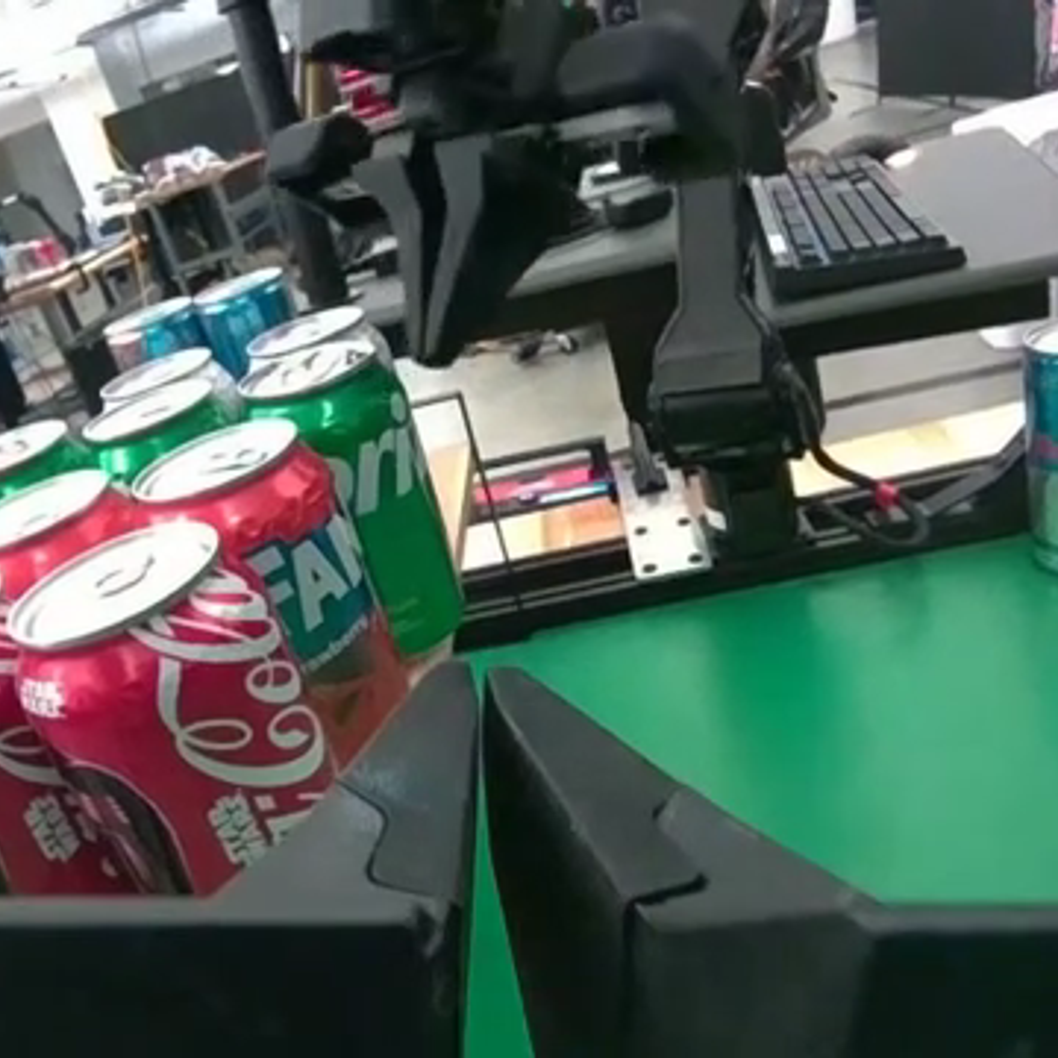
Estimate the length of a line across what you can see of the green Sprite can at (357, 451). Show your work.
Actual span ≈ 12.3 cm
Edges: (294, 354), (460, 610)
Apparent span = √((460 - 294)² + (610 - 354)²) = 305 px
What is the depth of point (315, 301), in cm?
108.2
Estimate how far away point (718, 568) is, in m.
0.615
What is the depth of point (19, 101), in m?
4.813
